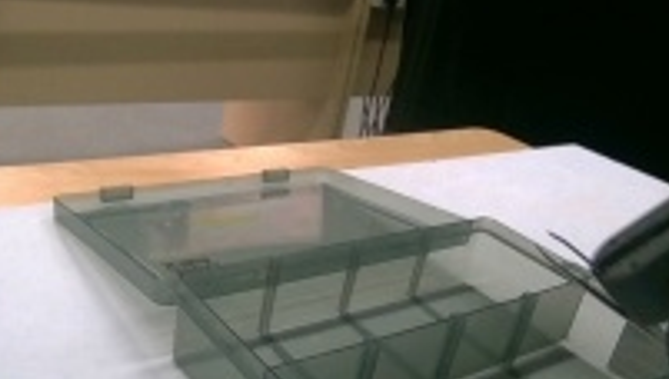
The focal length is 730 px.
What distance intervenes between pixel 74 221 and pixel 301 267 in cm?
13.0

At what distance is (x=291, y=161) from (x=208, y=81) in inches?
48.01

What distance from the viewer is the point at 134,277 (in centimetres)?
33.2

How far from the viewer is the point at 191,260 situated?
0.358 m

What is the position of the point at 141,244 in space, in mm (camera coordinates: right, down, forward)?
(-104, 29, 376)

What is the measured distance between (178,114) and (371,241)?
1.972 meters

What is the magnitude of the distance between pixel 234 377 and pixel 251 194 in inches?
8.58

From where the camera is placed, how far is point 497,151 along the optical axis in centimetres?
71.2

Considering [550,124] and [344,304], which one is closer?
[344,304]

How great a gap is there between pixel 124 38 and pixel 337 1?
564 mm

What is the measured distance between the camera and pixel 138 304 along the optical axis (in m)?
0.332

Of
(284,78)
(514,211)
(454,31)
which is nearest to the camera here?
(514,211)

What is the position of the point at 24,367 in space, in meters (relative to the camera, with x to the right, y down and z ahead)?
(-0.124, 0.072, 0.275)

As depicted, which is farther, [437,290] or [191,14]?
[191,14]

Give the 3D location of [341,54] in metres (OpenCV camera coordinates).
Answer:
(0.010, -0.357, 1.945)

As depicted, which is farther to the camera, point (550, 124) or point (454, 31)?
point (454, 31)

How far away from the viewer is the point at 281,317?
33.7 cm

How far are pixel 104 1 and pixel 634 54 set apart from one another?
1.047 m

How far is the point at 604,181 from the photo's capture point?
0.650m

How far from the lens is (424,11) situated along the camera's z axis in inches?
50.42

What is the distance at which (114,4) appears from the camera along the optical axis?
5.042ft

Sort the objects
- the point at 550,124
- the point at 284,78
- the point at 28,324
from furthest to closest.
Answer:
the point at 284,78
the point at 550,124
the point at 28,324

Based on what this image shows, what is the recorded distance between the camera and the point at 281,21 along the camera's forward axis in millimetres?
1795
